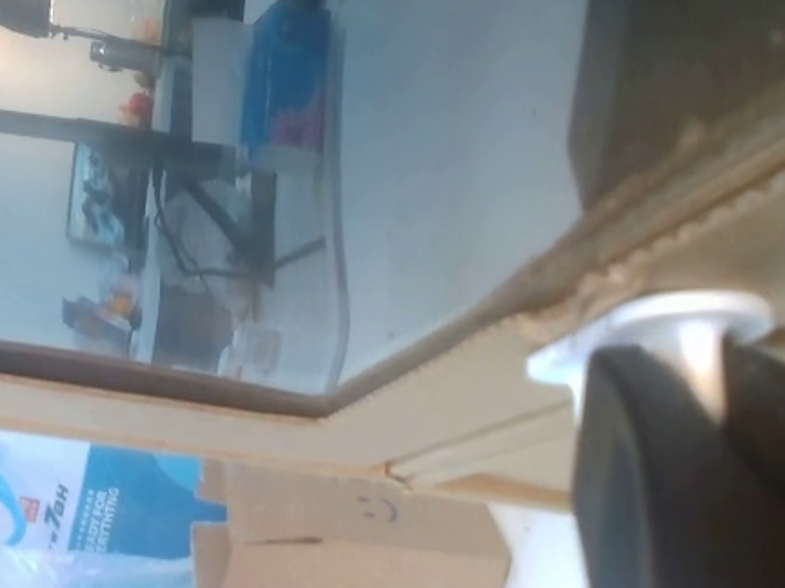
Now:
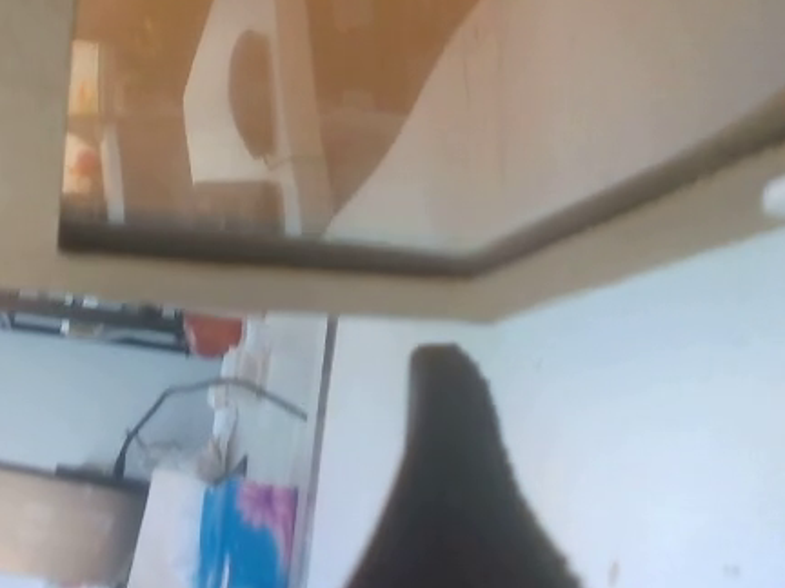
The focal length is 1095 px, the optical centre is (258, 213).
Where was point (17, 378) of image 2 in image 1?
out of view
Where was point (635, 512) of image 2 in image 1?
out of view
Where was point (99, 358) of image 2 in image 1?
out of view
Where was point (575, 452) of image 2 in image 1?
out of view
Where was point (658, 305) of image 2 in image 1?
out of view
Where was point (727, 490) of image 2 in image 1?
out of view
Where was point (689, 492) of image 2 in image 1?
out of view
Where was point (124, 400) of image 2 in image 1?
out of view
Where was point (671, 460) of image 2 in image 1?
out of view
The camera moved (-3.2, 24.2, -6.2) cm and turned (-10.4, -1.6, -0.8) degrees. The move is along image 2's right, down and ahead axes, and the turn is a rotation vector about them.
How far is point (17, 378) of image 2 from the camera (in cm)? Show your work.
In image 1: out of view, so can't triangulate
Depth ≈ 280.2 cm
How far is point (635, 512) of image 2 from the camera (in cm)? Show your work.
In image 1: out of view, so can't triangulate
Depth ≈ 42.0 cm
